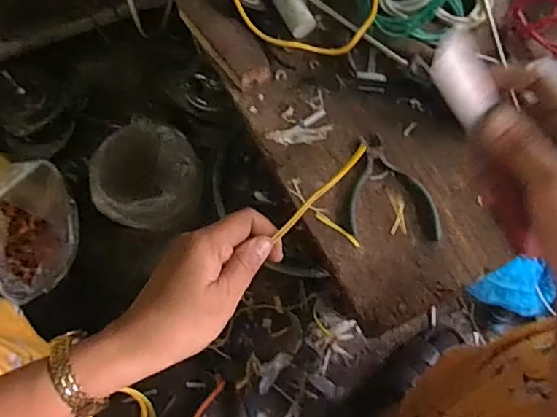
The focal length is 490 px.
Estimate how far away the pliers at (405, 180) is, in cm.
52.3
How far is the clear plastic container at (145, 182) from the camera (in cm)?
71.9
